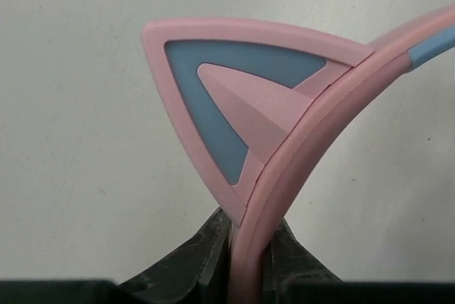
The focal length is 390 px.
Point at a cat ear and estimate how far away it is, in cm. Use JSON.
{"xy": [238, 82], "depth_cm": 9.6}
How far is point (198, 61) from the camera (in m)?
0.10
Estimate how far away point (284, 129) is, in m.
0.10
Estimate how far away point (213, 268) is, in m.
0.09
